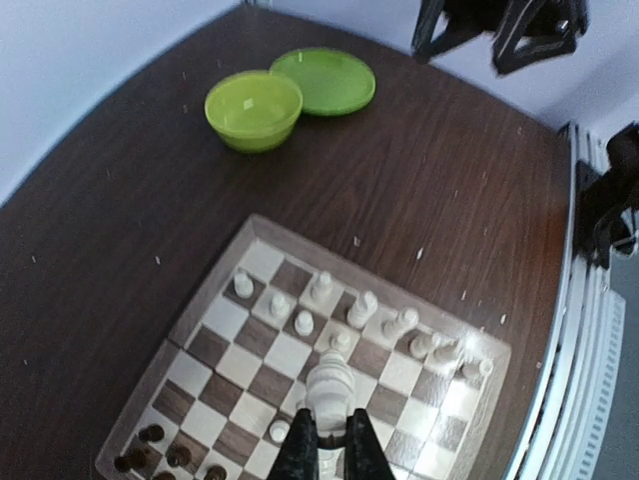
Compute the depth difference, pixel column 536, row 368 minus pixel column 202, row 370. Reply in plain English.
The difference in camera distance, pixel column 536, row 368 minus pixel column 202, row 370, is 5.0 centimeters.
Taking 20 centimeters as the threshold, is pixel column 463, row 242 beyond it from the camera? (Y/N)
Y
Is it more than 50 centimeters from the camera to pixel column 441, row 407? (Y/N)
N
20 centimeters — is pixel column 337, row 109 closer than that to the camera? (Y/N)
N
